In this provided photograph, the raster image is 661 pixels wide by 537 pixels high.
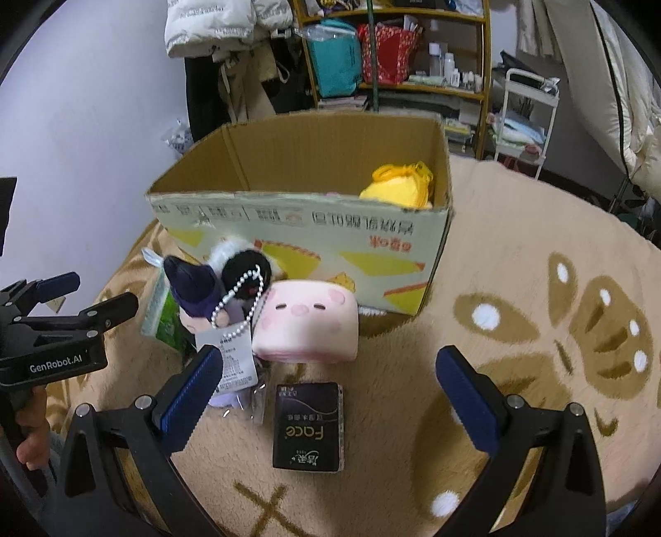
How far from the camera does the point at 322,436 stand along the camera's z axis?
0.457 feet

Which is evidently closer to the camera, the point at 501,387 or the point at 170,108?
the point at 501,387

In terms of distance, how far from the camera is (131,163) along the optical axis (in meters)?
0.77

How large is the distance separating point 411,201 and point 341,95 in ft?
2.94

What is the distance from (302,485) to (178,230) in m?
0.24

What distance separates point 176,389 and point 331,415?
109mm

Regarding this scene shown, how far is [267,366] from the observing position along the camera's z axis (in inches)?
7.77

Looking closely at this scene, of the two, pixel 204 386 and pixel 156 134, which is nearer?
pixel 204 386

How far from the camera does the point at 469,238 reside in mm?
246

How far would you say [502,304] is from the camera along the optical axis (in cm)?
19.4

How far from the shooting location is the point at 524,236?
235 millimetres

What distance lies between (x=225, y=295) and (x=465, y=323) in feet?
0.62

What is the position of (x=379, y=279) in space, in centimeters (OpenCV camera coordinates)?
(3.5, 0.4, 17.4)

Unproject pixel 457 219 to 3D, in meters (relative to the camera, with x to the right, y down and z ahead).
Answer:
(0.149, -0.063, 0.264)

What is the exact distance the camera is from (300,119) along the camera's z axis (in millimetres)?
228

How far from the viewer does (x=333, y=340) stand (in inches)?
6.32

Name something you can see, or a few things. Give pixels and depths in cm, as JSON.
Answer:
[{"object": "pink pig plush", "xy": [308, 326], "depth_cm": 16.0}, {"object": "cardboard box", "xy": [298, 223], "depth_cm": 14.9}, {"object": "purple-hatted doll", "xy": [207, 293], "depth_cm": 14.4}]

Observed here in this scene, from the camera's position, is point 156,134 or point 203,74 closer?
point 203,74
